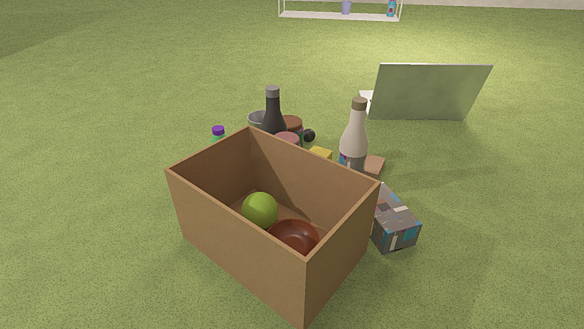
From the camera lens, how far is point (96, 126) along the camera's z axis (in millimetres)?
1001

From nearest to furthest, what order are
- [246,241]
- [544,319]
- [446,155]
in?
1. [246,241]
2. [544,319]
3. [446,155]

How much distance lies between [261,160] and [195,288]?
0.278 metres

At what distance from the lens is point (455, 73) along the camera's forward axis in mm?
910

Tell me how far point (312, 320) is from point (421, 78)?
739 millimetres

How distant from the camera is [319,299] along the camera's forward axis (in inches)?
18.92

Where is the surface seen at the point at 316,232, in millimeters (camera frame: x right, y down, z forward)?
(47, 130, 606)

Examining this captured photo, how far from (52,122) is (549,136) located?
1.546 meters

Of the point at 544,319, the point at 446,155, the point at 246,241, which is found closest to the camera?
the point at 246,241

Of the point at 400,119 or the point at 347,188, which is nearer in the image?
the point at 347,188

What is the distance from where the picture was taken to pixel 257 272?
0.485m

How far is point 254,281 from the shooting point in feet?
1.662

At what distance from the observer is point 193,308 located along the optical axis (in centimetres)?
51.3

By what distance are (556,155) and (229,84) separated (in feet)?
3.625

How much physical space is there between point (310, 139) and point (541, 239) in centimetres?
56.6

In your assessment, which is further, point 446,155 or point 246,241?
point 446,155

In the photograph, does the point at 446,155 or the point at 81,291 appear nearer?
the point at 81,291

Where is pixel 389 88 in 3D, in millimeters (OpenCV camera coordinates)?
(292, -228, 954)

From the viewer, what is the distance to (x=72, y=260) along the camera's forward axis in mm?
589

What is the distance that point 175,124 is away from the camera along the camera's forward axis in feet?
3.326

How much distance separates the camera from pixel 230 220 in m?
0.462

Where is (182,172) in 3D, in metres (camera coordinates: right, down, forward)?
(-0.194, 0.013, 0.561)

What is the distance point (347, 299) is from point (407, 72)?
66.5cm
